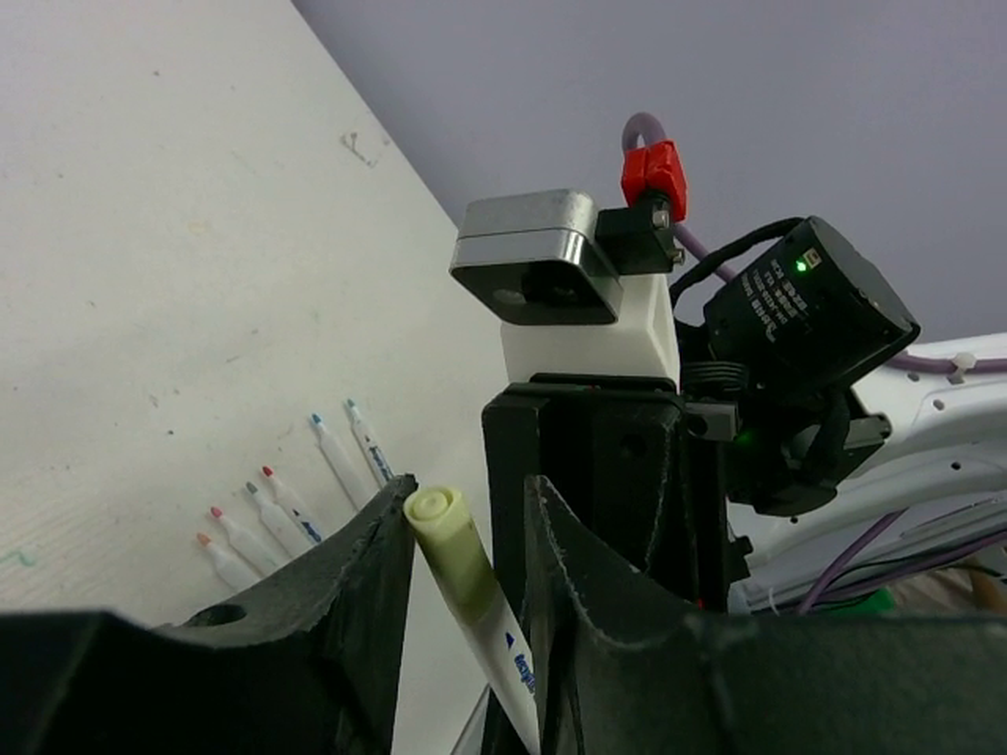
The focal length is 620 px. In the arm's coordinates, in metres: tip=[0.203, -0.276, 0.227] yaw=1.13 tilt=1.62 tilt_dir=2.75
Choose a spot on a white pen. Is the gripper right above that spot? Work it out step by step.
White pen: pixel (334, 447)
Where the gripper would land: (128, 709)
Gap right in the picture ≈ 0.059 m
Gap up in the picture ≈ 0.177 m
Picture right, in the arm's axes = (cos(yaw), sin(yaw)) = (cos(1.13), sin(1.13)) = (0.427, 0.904)
Picture up, in the arm's axes = (-sin(yaw), cos(yaw)) = (-0.904, 0.427)
Move = gap right × picture right + gap up × picture up = 0.059 × (0.427, 0.904) + 0.177 × (-0.904, 0.427) = (-0.135, 0.129) m
Target = tip + move = (0.203, -0.276) + (-0.135, 0.129) = (0.068, -0.147) m
Distance to move = √((-0.135)² + 0.129²) = 0.187 m
Lined up (within 0.02 m)? 0.187 ≥ 0.02, so no
